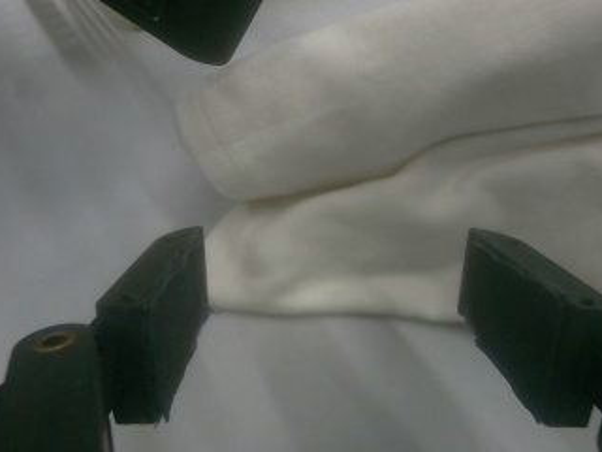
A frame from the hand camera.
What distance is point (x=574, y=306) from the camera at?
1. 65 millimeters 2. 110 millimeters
1.
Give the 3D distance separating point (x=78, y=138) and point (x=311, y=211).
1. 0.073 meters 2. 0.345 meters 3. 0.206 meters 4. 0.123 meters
4.
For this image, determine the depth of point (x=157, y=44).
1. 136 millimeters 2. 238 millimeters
2.
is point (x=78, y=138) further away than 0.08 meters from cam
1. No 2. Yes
2.
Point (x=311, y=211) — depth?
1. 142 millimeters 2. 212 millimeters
1.
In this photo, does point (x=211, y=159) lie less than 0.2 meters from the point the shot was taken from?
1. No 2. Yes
2.
